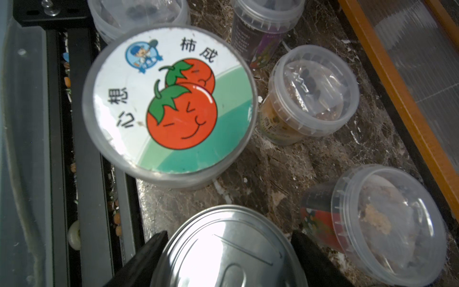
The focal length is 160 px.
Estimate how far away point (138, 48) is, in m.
0.081
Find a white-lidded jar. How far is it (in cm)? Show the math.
Position in the image: (309, 105)
Edge pixels: (268, 86), (354, 112)
Apparent size = sqrt((354 - 268)^2 + (112 - 86)^2) = 90 px
True size: about 6.6 cm
Distance = focal length * true size / apparent size = 160 * 6.6 / 90 = 11.7 cm
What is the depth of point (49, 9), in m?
0.164
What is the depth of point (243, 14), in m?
0.140
